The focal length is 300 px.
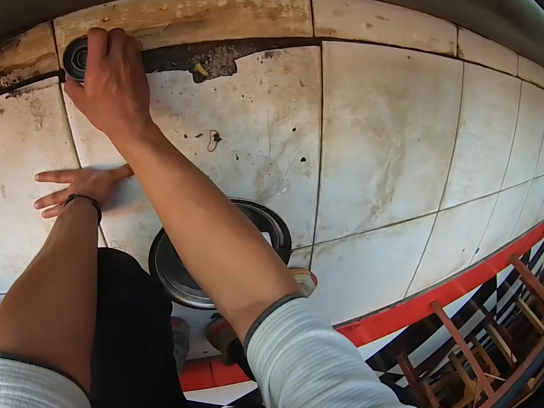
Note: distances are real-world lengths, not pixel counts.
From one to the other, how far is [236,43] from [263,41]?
4.2cm

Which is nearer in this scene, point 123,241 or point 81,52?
point 81,52

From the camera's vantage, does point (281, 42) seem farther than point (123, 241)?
No

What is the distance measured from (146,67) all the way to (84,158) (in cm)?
17.0

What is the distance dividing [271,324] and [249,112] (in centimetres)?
31.9

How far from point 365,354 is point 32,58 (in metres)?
1.375

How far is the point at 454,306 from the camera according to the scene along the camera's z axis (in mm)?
1463

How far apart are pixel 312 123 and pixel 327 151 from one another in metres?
0.064

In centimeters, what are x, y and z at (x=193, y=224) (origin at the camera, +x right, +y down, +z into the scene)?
(-7.5, 1.9, 27.5)

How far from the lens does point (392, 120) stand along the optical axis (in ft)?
1.767

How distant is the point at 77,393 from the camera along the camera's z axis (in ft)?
0.445

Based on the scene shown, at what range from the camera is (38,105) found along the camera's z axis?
318 millimetres

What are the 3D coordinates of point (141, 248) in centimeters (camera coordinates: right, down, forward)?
(-23.3, 8.1, 49.4)

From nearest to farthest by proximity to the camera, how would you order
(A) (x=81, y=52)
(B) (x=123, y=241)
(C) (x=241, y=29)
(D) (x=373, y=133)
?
(A) (x=81, y=52) < (C) (x=241, y=29) < (B) (x=123, y=241) < (D) (x=373, y=133)

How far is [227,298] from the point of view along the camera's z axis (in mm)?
270

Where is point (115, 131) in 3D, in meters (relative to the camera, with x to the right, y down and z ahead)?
(-0.169, -0.083, 0.287)

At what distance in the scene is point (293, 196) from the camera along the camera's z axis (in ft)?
1.797

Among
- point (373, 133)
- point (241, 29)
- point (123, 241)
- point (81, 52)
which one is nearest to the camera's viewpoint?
point (81, 52)

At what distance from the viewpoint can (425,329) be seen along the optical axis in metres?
1.944

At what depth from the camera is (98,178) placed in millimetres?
360

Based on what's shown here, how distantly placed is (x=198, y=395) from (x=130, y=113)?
2.135ft

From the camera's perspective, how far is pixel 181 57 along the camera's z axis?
37.7 cm

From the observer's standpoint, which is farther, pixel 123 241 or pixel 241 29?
pixel 123 241
